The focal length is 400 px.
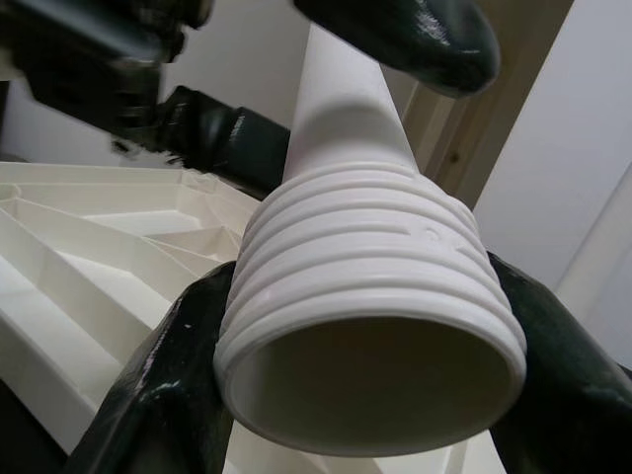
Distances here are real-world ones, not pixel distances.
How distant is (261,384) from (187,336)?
1.7 cm

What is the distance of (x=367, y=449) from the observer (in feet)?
0.236

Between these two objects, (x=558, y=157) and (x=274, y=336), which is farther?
(x=558, y=157)

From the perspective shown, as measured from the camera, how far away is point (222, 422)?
0.212 ft

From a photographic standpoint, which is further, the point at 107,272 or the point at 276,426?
the point at 107,272

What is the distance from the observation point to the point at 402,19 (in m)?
0.062

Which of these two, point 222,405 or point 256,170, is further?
point 256,170

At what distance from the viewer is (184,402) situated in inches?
2.19

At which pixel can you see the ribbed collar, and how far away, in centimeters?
[365, 297], 5.2 centimeters

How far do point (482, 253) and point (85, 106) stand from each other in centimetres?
8.4

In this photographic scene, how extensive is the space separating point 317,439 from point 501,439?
31 mm

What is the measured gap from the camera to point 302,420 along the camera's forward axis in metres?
0.072

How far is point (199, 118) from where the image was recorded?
0.394ft

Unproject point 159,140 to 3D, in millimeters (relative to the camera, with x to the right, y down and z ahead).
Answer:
(-43, -25, 110)

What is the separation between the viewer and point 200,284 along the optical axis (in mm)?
73

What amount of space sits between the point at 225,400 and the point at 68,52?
0.224 feet

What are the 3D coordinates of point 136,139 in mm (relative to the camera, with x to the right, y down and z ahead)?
(-43, -22, 95)

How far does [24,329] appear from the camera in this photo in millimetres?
203
